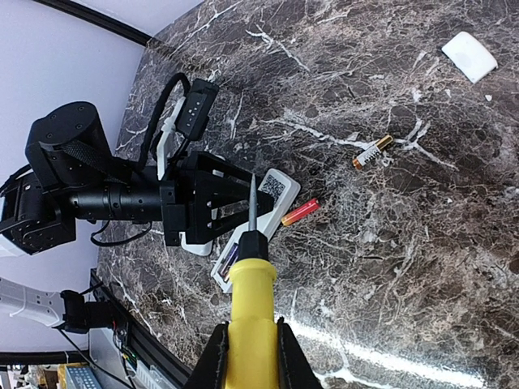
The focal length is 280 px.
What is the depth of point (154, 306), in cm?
43.6
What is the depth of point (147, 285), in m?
0.462
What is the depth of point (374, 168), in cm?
23.3
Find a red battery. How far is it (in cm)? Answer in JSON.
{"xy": [300, 212], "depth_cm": 26.7}
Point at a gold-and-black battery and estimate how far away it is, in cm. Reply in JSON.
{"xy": [372, 151], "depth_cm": 22.7}
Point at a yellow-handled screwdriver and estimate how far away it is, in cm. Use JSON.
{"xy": [253, 301], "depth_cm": 9.0}
